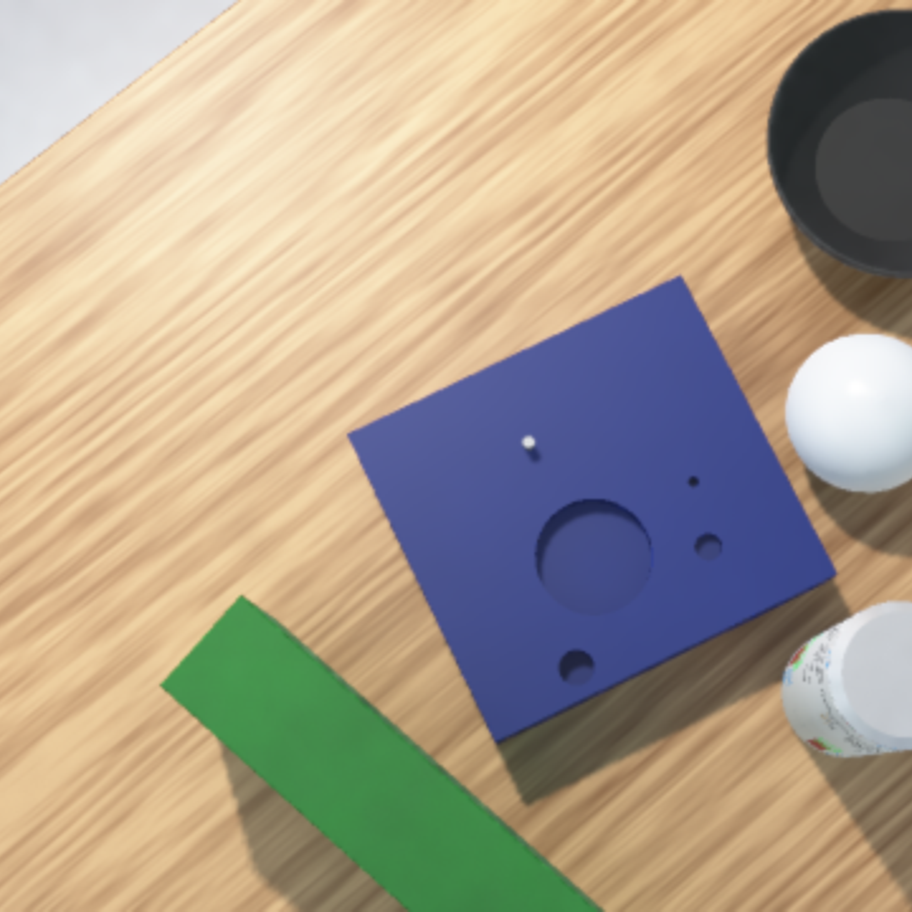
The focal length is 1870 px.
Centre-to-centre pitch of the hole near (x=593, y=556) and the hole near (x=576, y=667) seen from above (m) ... 0.046
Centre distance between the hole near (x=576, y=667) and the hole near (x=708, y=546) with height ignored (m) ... 0.074
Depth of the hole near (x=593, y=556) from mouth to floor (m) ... 0.009
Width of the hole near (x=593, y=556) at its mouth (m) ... 0.049
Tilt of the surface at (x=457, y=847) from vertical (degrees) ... 90
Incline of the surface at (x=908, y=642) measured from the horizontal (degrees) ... 0
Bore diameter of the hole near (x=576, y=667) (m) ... 0.015
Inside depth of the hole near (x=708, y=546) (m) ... 0.005
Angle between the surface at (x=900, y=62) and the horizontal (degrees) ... 46
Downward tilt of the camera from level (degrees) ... 79
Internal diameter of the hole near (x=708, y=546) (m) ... 0.011
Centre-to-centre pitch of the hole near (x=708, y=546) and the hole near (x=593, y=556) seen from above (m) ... 0.047
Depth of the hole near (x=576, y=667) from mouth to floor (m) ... 0.010
